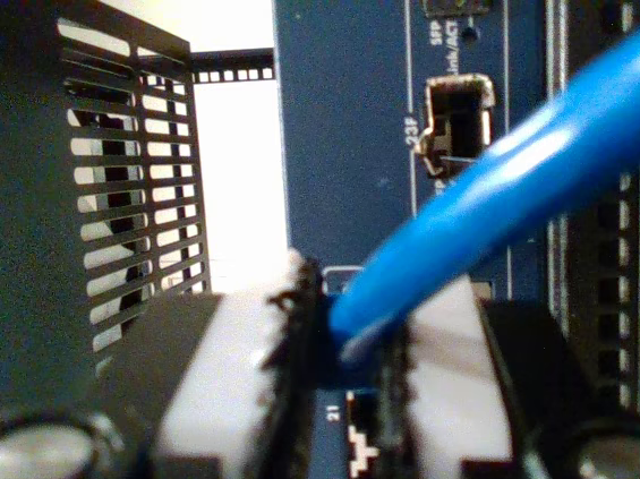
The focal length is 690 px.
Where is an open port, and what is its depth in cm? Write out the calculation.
Position in the image: (455, 113)
Edges: (426, 123), (492, 135)
Span in pixels = sqrt((492 - 426)^2 + (135 - 123)^2) = 67 px
Actual span: about 1.1 cm
Depth = focal length * actual span / span in pixels = 690 * 1.1 / 67 = 11.3 cm
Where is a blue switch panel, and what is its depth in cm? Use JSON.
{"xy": [352, 148], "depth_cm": 12.2}
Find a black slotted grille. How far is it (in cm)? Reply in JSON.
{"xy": [126, 182], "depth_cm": 40.7}
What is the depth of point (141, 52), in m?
0.470
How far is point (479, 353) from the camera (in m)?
0.079
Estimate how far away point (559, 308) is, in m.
0.114
